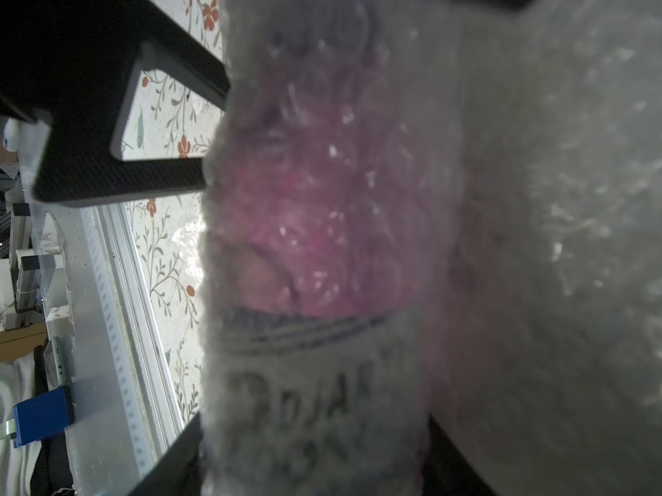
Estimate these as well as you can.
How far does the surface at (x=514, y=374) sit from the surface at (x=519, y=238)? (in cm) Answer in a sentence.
Measured point to point, the surface at (x=519, y=238) and the surface at (x=514, y=374) are 3.6 cm apart.
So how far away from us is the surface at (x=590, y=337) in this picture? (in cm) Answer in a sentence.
The surface at (x=590, y=337) lies at roughly 7.3 cm from the camera.
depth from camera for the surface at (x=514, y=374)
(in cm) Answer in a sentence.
The z-distance from the camera to the surface at (x=514, y=374) is 8.3 cm.
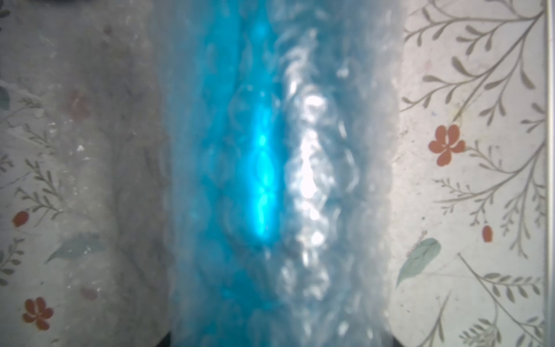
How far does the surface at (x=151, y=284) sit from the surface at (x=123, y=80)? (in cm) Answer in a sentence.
Measured point to point, the surface at (x=123, y=80) and the surface at (x=151, y=284) are 9.9 cm apart.
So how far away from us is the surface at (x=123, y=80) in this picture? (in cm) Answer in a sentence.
The surface at (x=123, y=80) lies at roughly 9.6 cm from the camera.
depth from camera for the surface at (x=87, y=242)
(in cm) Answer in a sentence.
The z-distance from the camera to the surface at (x=87, y=242) is 10.1 cm.
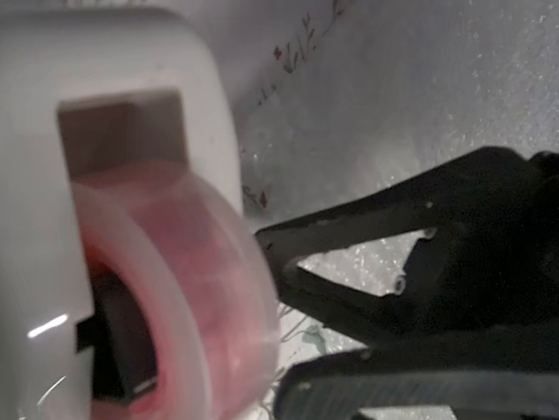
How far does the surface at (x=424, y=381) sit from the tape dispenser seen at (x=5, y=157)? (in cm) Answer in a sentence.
Measured point to point, the tape dispenser seen at (x=5, y=157) and the surface at (x=424, y=381) are 7.4 cm apart.
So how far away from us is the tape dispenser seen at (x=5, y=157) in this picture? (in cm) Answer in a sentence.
The tape dispenser seen at (x=5, y=157) lies at roughly 5.7 cm from the camera.
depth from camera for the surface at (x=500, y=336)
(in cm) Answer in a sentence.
The z-distance from the camera to the surface at (x=500, y=336) is 9.1 cm.
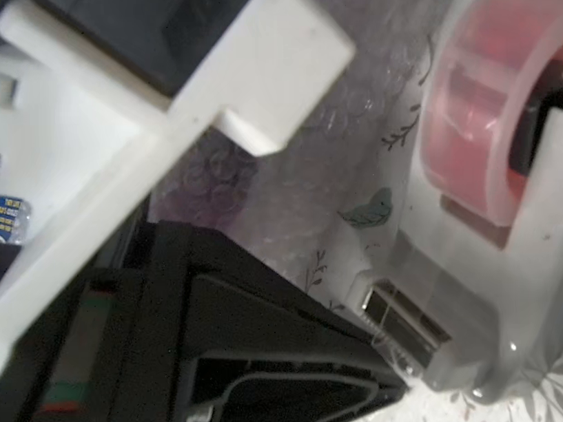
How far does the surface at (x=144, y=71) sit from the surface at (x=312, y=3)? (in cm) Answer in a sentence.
Measured point to point, the surface at (x=312, y=3) and the surface at (x=144, y=71) are 2.9 cm apart.
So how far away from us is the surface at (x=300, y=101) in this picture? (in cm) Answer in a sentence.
The surface at (x=300, y=101) lies at roughly 8.5 cm from the camera.
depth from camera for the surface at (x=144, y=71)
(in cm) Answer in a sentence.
The z-distance from the camera to the surface at (x=144, y=71) is 8.4 cm.
